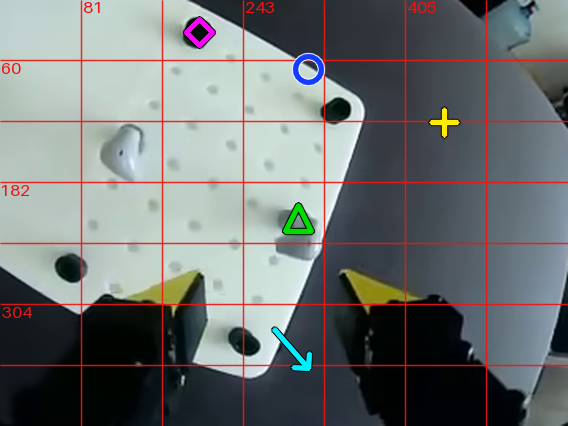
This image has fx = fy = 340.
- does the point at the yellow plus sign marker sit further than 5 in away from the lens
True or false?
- true
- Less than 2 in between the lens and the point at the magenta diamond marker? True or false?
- false
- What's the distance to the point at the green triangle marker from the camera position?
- 5.7 in
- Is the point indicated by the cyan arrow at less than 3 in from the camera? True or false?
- false
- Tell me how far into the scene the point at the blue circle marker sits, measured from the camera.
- 6.6 in
